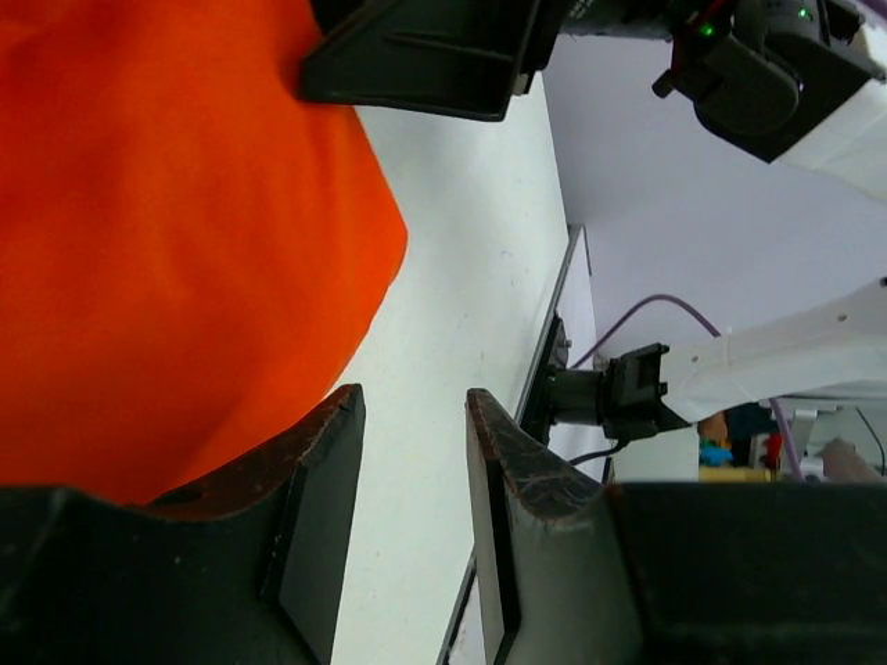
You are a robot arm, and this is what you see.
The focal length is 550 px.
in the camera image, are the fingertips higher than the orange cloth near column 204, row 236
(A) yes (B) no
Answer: (B)
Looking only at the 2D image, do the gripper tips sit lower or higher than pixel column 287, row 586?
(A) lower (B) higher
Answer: (B)
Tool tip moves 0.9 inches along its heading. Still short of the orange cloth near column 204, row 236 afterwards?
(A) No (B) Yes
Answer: (B)
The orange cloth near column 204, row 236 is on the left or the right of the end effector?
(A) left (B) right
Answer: (A)
